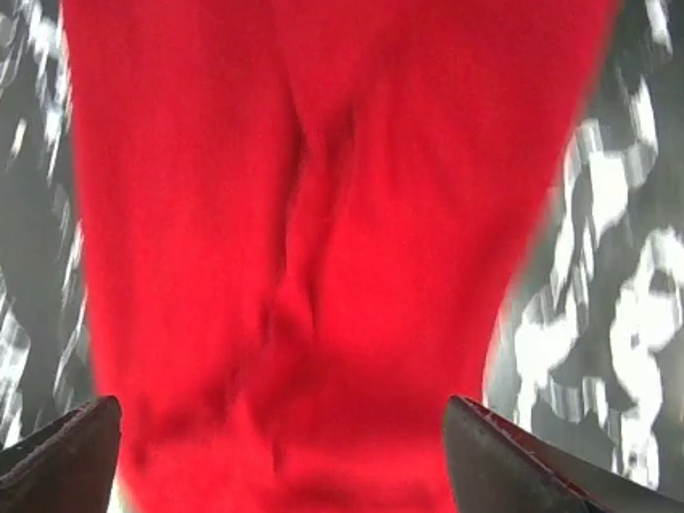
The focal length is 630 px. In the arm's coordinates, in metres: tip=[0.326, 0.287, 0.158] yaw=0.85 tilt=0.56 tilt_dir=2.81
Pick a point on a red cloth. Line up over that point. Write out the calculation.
Red cloth: pixel (324, 123)
Going straight down, the gripper lands at: (358, 267)
Offset right in the picture ~ -0.015 m
Offset up in the picture ~ 0.061 m
Picture right, in the arm's axes = (cos(yaw), sin(yaw)) = (cos(0.85), sin(0.85)) = (0.660, 0.751)
Picture up, in the arm's axes = (-sin(yaw), cos(yaw)) = (-0.751, 0.660)
Move = offset right * picture right + offset up * picture up = -0.015 * (0.660, 0.751) + 0.061 * (-0.751, 0.660) = (-0.056, 0.029) m
Goal = tip + move = (0.326, 0.287) + (-0.056, 0.029) = (0.270, 0.316) m
Distance to move = sqrt((-0.056)**2 + 0.029**2) = 0.063 m
Lined up before the move (within 0.02 m)? 0.063 >= 0.02, so no
